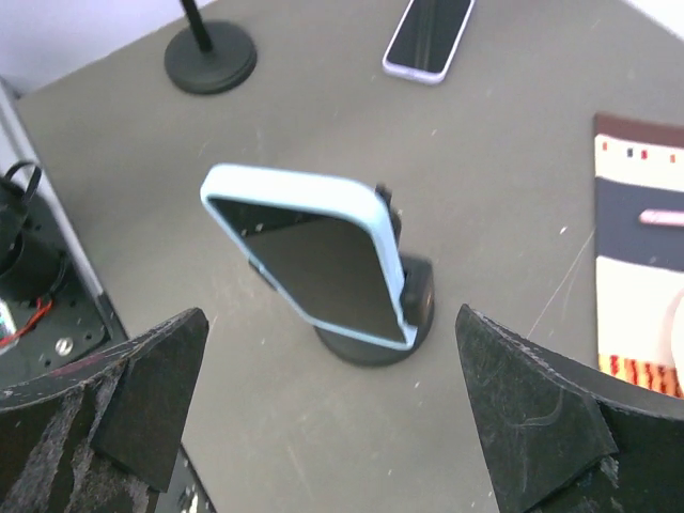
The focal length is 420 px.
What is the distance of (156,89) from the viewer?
506 millimetres

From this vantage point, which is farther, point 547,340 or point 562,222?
point 562,222

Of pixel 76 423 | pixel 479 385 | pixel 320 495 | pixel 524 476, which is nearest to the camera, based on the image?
pixel 76 423

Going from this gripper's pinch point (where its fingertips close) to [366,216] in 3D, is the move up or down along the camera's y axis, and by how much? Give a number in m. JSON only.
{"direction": "up", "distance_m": 0.034}

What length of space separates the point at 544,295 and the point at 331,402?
0.217m

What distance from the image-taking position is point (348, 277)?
0.599 ft

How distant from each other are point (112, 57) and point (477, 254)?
511 mm

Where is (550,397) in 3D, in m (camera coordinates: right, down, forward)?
(0.042, 0.028, 0.084)

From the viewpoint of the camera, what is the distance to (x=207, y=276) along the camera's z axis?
0.409m

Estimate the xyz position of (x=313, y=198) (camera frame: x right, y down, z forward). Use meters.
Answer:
(-0.009, -0.021, 0.140)

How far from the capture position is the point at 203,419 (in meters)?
0.359

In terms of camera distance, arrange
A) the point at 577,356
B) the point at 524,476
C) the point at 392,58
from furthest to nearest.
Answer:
the point at 392,58
the point at 577,356
the point at 524,476

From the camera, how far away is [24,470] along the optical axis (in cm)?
6.3

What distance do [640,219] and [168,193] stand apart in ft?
1.581

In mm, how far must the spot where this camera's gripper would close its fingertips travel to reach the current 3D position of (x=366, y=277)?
32

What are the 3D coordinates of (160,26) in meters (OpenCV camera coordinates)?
(-0.256, -0.330, 0.585)

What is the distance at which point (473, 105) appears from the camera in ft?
1.549

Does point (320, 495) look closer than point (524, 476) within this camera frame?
No

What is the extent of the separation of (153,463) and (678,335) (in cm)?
42.2

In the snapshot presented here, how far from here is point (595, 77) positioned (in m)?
0.479

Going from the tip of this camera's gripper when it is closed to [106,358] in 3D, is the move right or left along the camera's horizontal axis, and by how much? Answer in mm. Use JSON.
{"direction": "left", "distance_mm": 51}

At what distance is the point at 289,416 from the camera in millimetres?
357

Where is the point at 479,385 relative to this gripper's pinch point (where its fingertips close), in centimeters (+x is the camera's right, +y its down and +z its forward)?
(4.5, 1.7, -2.4)

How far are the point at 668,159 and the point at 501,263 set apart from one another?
0.719 ft

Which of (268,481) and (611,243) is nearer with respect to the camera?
(268,481)

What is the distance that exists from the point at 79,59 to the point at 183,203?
31.3 cm

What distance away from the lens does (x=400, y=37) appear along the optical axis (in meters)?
0.503
